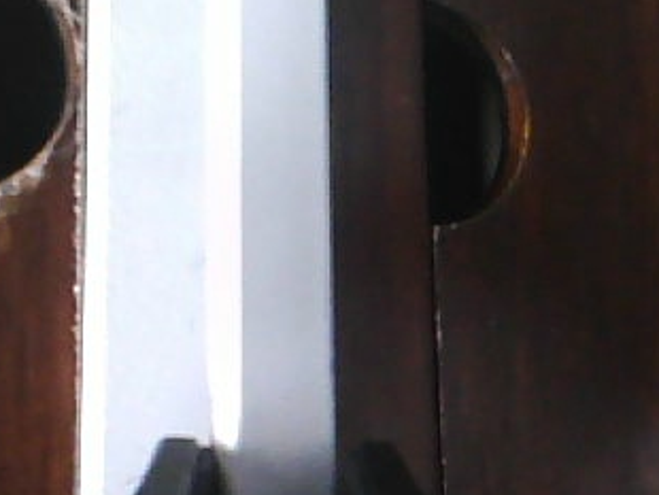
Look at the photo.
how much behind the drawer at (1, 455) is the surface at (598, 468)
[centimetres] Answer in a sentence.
Measured from the camera, the surface at (598, 468) sits behind the drawer at (1, 455) by 4.0cm.
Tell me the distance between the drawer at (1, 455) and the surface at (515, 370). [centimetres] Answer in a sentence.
The drawer at (1, 455) and the surface at (515, 370) are 8.5cm apart.
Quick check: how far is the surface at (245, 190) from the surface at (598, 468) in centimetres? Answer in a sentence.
Going straight from the surface at (245, 190) to the surface at (598, 468) covers 10.1cm.
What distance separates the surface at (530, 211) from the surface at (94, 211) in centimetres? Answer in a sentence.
As the crow flies, the surface at (530, 211) to the surface at (94, 211) is 7.9cm.
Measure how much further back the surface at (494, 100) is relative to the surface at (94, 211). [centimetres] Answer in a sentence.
From the viewpoint, the surface at (494, 100) is farther than the surface at (94, 211) by approximately 4.4cm.
